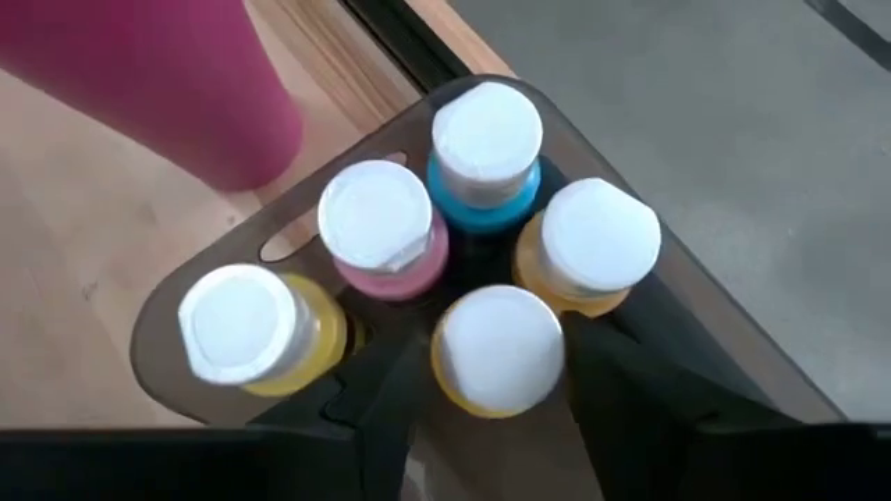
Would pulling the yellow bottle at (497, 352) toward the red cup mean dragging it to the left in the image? yes
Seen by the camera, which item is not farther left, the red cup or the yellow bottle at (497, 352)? the yellow bottle
